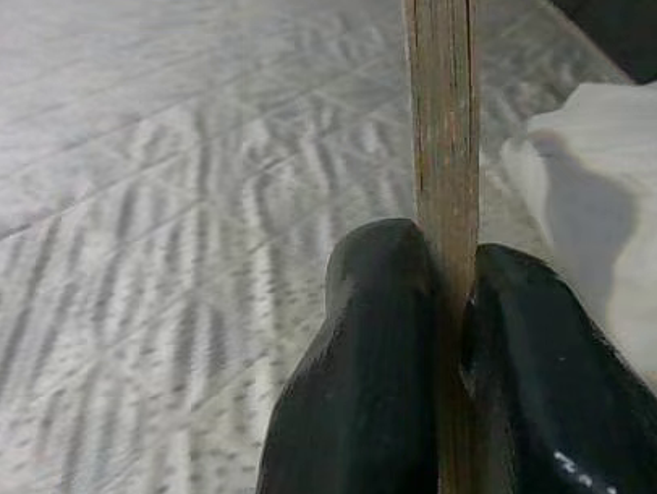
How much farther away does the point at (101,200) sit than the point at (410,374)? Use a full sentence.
Relative to the camera, the point at (101,200) is deeper than the point at (410,374) by 64.9 cm.
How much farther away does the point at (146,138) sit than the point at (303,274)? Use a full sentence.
Relative to the camera, the point at (146,138) is deeper than the point at (303,274) by 17.1 cm.
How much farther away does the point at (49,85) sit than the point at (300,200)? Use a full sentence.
Relative to the camera, the point at (49,85) is deeper than the point at (300,200) by 17.2 cm.
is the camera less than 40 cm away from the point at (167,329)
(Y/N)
N
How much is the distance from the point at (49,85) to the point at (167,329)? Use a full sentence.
The segment joining the point at (49,85) and the point at (167,329) has a length of 48.2 cm.
